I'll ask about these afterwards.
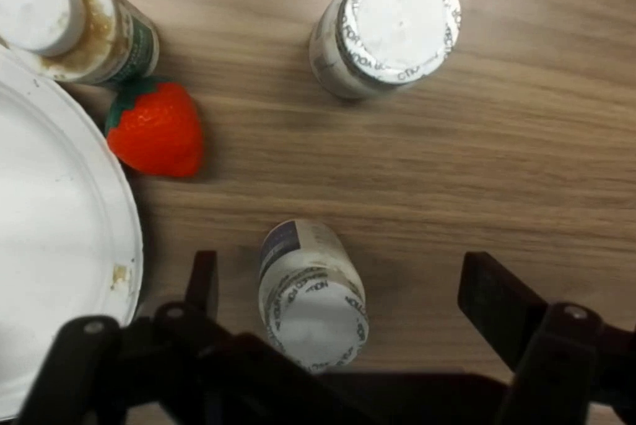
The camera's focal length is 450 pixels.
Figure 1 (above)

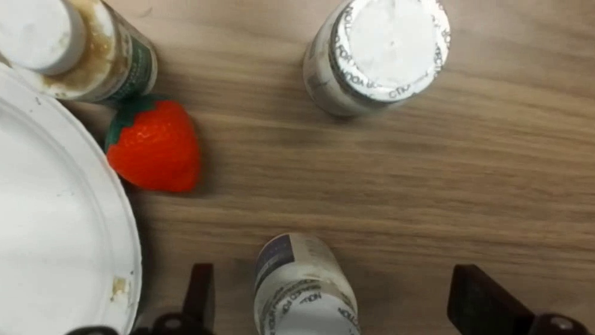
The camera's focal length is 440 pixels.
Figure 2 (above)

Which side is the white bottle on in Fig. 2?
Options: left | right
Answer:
left
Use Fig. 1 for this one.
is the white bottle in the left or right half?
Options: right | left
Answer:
left
